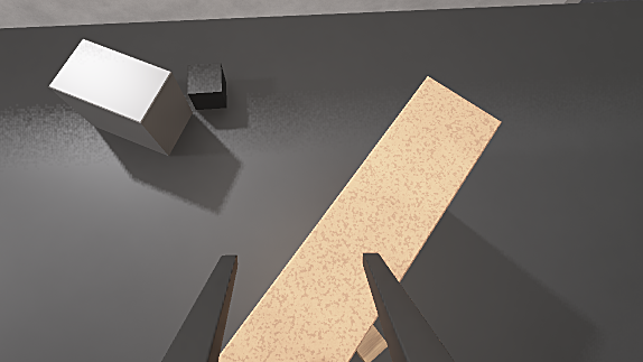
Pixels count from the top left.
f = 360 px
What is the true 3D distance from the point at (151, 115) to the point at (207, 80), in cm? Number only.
7.5
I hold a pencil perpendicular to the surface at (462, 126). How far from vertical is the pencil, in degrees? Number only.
0
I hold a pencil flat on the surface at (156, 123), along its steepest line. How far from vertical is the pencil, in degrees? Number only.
0
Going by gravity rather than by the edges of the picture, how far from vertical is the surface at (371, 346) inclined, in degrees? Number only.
90
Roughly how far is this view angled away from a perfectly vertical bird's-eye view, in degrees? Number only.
18
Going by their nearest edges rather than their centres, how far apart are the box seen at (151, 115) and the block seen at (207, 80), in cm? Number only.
0.4
